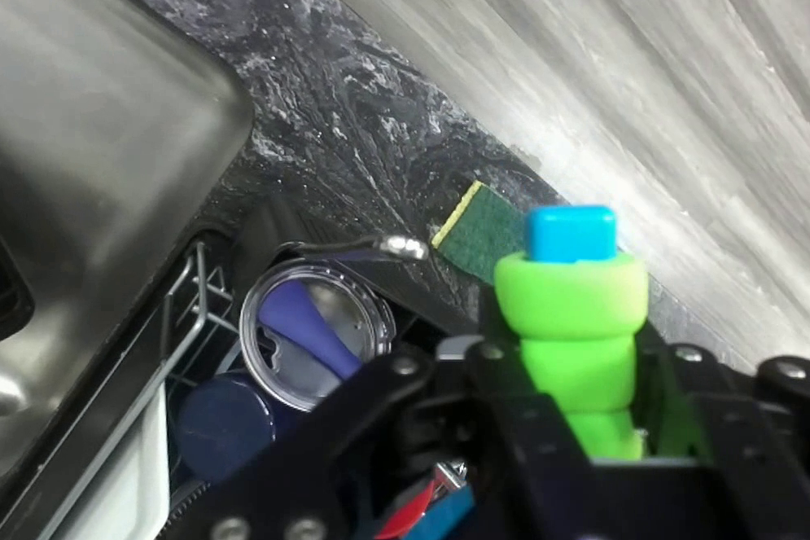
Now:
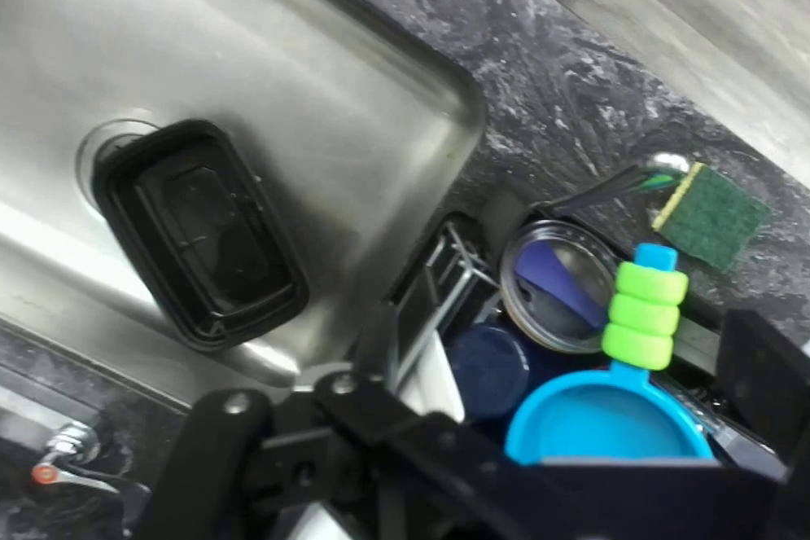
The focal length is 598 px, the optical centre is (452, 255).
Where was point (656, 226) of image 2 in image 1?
[435, 243]
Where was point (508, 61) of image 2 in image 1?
[279, 58]
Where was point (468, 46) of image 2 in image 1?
[230, 35]
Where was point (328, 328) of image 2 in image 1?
[68, 336]
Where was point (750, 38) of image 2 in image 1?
[550, 34]
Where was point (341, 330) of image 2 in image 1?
[87, 336]
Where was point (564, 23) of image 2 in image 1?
[344, 23]
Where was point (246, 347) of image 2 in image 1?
out of view
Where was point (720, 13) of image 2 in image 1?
[525, 6]
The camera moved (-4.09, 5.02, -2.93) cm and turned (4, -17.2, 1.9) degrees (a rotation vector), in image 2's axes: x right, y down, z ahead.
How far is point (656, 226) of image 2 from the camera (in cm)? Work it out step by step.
Same point in image 1: (435, 243)
Lens distortion: small
With the camera's turn undone = (435, 243) rotated by (-4, 17.2, -1.9) degrees = (619, 283)
Shift in y = 283 - 226 = 57 px
Pixels from centre = 283 - 255 = 28 px
Depth = (focal length * move down - pixels from centre * move ahead) / shift = (598 * 5.02 - 28 * (-2.93)) / 57 = (3001.96 - (-82.04)) / 57 = 3084 / 57 = 54.1 cm
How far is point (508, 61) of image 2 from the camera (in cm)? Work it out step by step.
Same point in image 1: (279, 58)
Lens distortion: small
With the camera's turn undone = (279, 58) rotated by (-4, 17.2, -1.9) degrees = (459, 113)
Shift in y = 113 - 61 = 52 px
Pixels from centre = 113 - 255 = -142 px
Depth = (focal length * move down - pixels from centre * move ahead) / shift = (598 * 5.02 - (-142) * (-2.93)) / 52 = (3001.96 - 416.06) / 52 = 2585.9 / 52 = 49.7 cm
